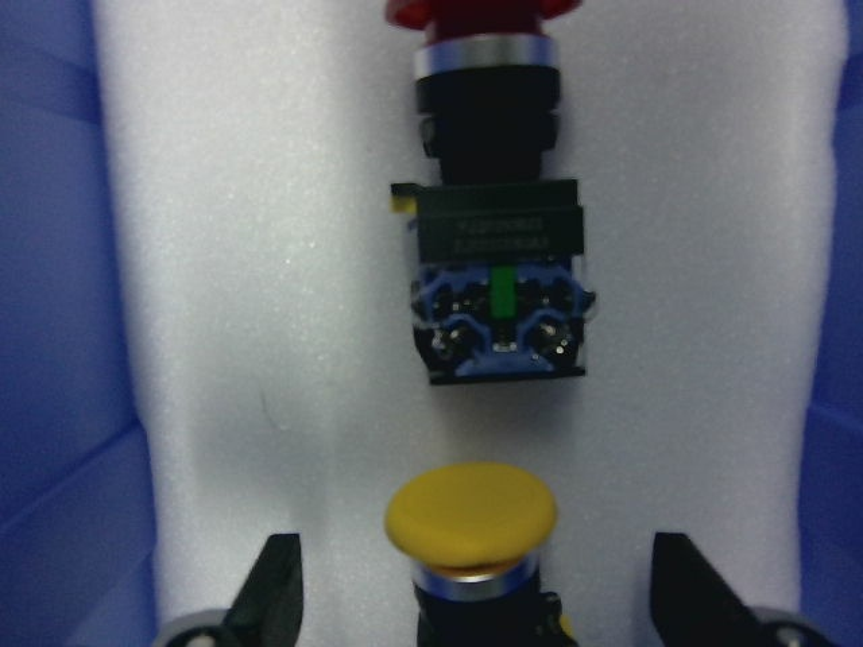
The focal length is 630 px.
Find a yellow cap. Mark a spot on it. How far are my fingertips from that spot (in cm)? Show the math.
Where the fingertips would meet: at (483, 550), depth ≈ 16.0 cm
Yellow cap: at (465, 515), depth ≈ 13.7 cm
Forward = object depth − fingertip depth = 13.7 − 16.0 = -2.3 cm
Right of the fingertips ≈ -0.6 cm
Down from the fingertips ≈ -1.6 cm
Distance = √(forward² + right² + down²) = √((-2.3)² + (-0.6)² + (-1.6)²) = 2.9 cm
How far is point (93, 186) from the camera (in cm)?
14.0
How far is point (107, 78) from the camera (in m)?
0.142
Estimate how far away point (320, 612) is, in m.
0.167
